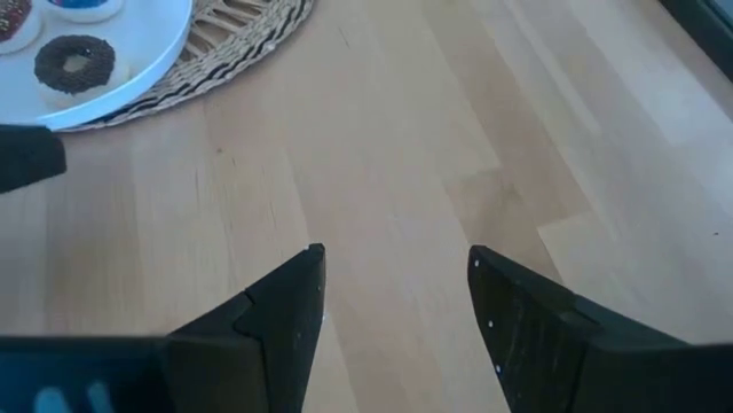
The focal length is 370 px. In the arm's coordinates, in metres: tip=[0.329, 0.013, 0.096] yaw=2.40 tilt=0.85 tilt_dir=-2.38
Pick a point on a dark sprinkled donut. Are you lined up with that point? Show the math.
Dark sprinkled donut: pixel (70, 82)
Going straight down, the gripper lands at: (370, 331)
Gap right in the picture: about -0.183 m
Gap up in the picture: about 0.131 m
Picture right, in the arm's axes = (cos(yaw), sin(yaw)) = (cos(2.40), sin(2.40)) = (-0.737, 0.675)
Picture up, in the arm's axes = (-sin(yaw), cos(yaw)) = (-0.675, -0.737)
Move = gap right * picture right + gap up * picture up = -0.183 * (-0.737, 0.675) + 0.131 * (-0.675, -0.737) = (0.046, -0.220) m
Goal = tip + move = (0.329, 0.013) + (0.046, -0.220) = (0.375, -0.207) m
Length of the move = sqrt(0.046^2 + (-0.220)^2) = 0.225 m
Lined up (within 0.02 m)? 0.225 >= 0.02, so no
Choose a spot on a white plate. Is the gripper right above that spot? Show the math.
White plate: pixel (146, 30)
Going straight down, the gripper lands at: (370, 331)
Gap right in the picture: about -0.160 m
Gap up in the picture: about 0.194 m
Picture right, in the arm's axes = (cos(yaw), sin(yaw)) = (cos(2.40), sin(2.40)) = (-0.737, 0.675)
Picture up, in the arm's axes = (-sin(yaw), cos(yaw)) = (-0.675, -0.737)
Move = gap right * picture right + gap up * picture up = -0.160 * (-0.737, 0.675) + 0.194 * (-0.675, -0.737) = (-0.013, -0.251) m
Goal = tip + move = (0.329, 0.013) + (-0.013, -0.251) = (0.316, -0.238) m
Length of the move = sqrt((-0.013)^2 + (-0.251)^2) = 0.251 m
Lined up (within 0.02 m)? 0.251 >= 0.02, so no
